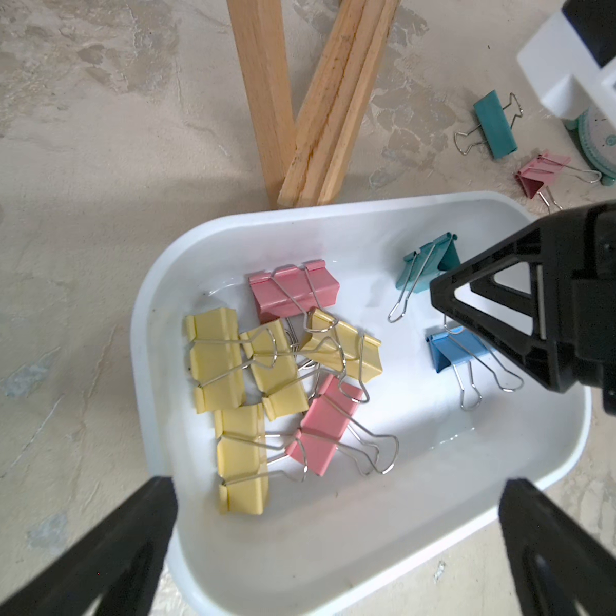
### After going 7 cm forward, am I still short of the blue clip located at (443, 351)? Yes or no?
yes

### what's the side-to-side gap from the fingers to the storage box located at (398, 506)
right by 3.2 cm

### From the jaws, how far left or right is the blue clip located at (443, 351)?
right by 7.1 cm

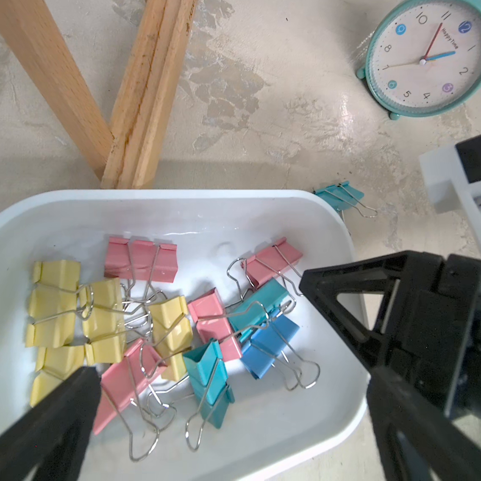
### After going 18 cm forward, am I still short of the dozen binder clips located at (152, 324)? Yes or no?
no

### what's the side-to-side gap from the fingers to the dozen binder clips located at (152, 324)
left by 6.3 cm

